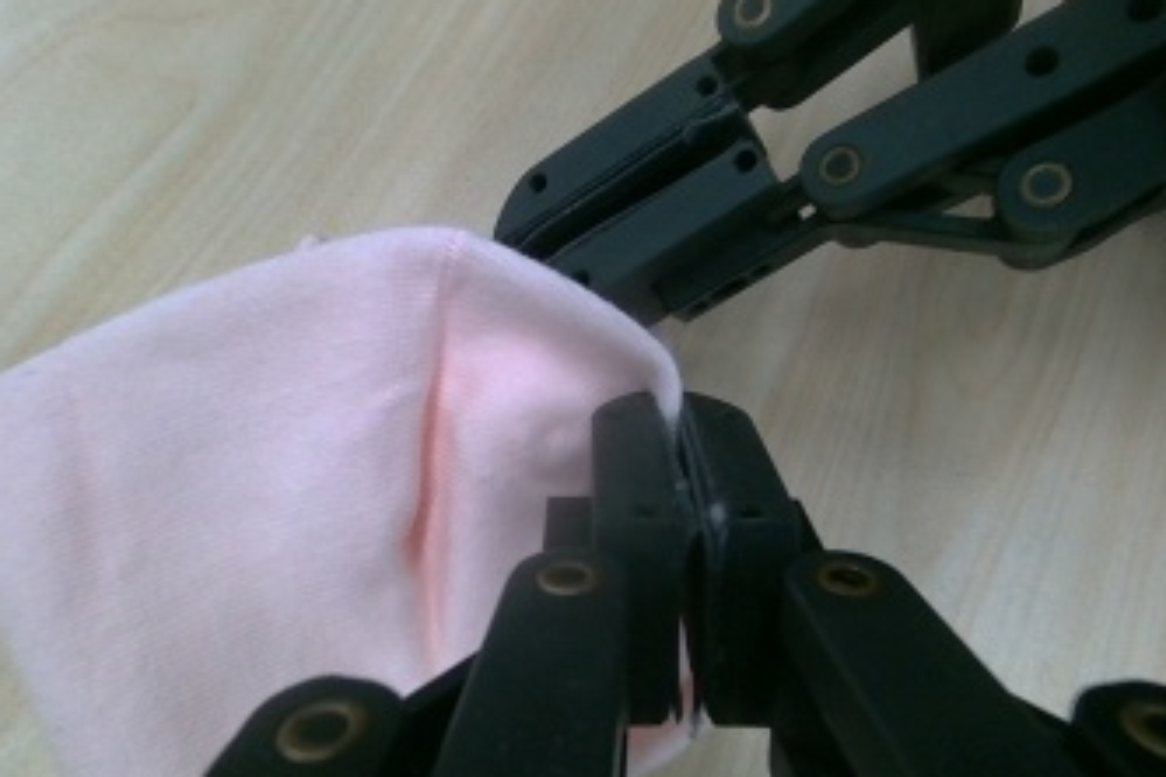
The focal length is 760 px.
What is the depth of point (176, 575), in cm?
8.6
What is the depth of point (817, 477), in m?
0.14
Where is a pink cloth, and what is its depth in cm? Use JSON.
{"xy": [250, 481], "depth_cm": 8.9}
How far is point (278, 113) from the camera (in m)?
0.15
